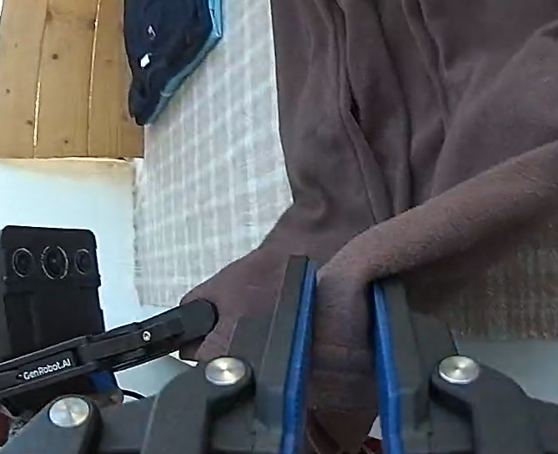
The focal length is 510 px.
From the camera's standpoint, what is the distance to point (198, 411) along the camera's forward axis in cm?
7.8

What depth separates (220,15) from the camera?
49.8 centimetres

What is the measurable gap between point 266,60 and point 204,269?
0.225m

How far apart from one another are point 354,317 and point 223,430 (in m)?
0.049

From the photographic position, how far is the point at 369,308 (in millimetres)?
118

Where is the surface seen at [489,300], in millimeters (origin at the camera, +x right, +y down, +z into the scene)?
(98, 37, 228)

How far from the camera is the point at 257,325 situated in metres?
0.106

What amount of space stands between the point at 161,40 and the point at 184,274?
27.8cm

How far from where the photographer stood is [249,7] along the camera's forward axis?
444 millimetres

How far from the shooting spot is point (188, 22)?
1.687 ft

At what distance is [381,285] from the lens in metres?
0.119

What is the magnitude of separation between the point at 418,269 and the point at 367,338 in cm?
2.2

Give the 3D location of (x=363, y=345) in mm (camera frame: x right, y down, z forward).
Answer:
(19, 28, 116)

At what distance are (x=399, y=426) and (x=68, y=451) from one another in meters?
0.051

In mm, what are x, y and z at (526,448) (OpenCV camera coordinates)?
(34, 34, 63)

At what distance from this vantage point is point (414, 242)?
0.122 metres

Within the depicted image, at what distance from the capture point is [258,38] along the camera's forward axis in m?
0.431
